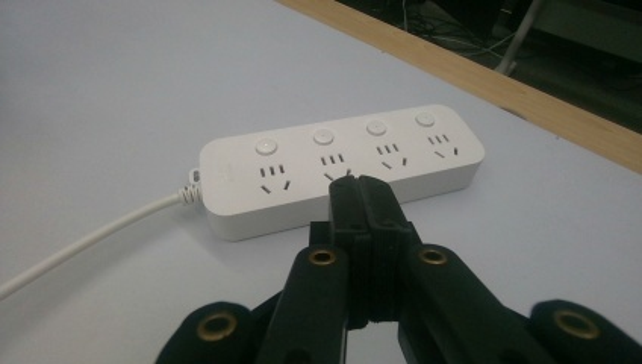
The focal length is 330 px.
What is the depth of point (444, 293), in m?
0.059
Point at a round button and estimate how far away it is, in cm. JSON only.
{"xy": [265, 146], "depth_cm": 23.4}
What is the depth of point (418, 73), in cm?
36.3
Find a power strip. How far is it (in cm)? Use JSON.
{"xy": [268, 170], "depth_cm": 22.3}
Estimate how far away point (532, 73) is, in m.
1.702
